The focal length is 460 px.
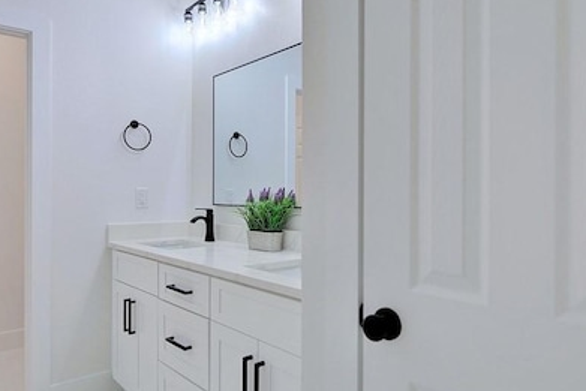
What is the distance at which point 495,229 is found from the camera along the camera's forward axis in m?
0.75

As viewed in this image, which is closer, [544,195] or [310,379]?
[544,195]

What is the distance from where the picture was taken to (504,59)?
2.42 ft

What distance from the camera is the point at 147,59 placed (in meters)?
2.61

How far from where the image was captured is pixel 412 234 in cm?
86

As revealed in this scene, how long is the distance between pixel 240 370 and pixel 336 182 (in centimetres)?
84

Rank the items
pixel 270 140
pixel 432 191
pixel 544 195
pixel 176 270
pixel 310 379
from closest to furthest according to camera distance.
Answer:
pixel 544 195, pixel 432 191, pixel 310 379, pixel 176 270, pixel 270 140

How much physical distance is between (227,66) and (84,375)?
5.96 ft

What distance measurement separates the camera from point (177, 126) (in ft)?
9.01

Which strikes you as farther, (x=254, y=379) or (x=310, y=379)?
(x=254, y=379)

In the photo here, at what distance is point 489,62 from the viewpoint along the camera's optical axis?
29.6 inches

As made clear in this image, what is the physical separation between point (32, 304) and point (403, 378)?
201 centimetres

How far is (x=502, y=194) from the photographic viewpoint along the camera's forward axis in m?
0.74

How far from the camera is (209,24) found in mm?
2618

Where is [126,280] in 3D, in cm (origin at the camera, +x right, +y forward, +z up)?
(-84, 228, -43)

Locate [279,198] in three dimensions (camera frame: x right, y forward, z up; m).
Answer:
(-0.07, 2.17, -0.01)

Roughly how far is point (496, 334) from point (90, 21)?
96.1 inches

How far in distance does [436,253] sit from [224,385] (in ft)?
3.44

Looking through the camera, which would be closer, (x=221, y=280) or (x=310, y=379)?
(x=310, y=379)

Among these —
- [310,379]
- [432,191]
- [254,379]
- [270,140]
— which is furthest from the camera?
[270,140]

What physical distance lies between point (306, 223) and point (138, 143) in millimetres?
1835

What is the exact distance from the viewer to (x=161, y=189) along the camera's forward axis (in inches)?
105

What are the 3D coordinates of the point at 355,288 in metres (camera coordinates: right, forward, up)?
(0.12, 0.94, -0.19)
